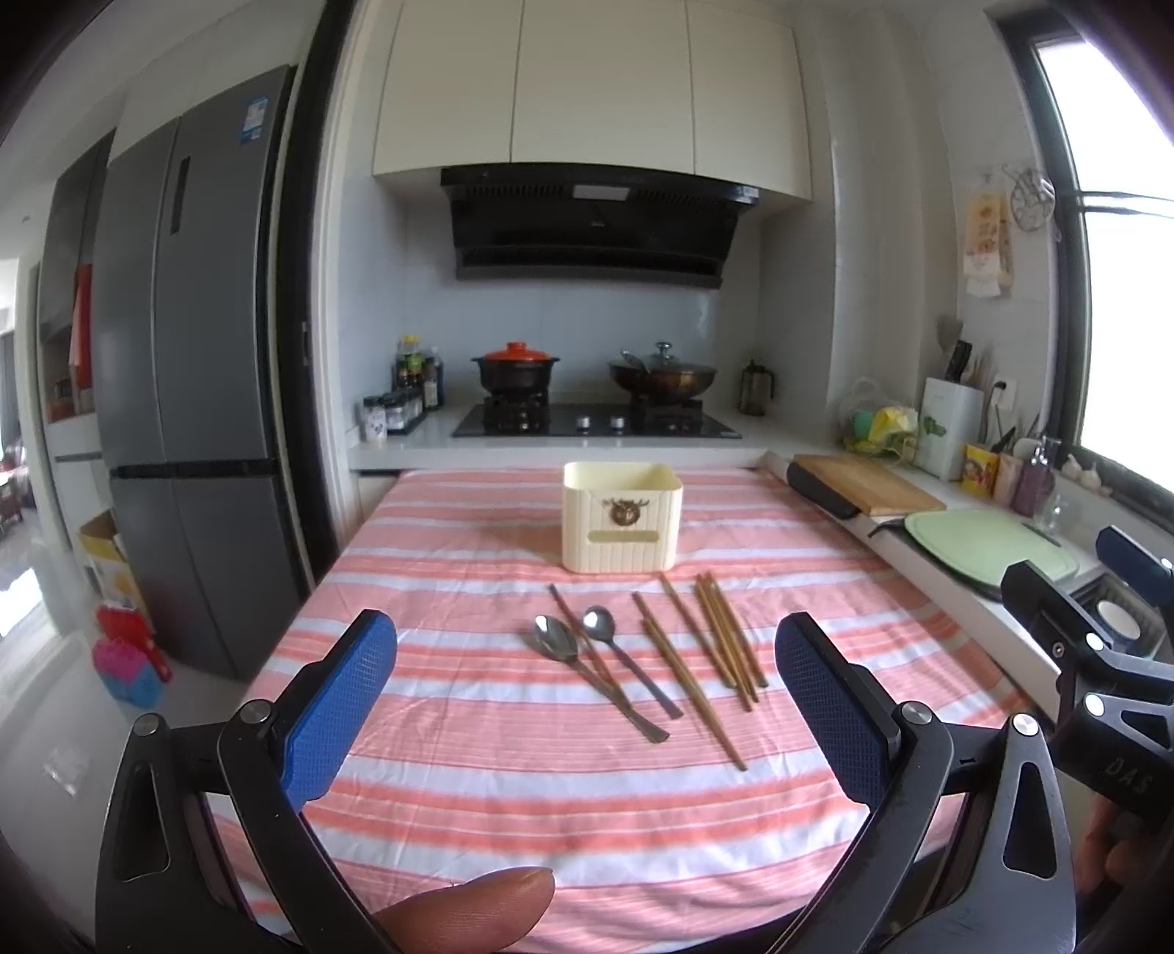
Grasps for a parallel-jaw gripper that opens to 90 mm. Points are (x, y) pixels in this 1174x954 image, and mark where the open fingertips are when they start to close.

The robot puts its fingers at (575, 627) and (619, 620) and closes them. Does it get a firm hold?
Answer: Yes

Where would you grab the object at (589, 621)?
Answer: [[564, 631], [629, 617]]

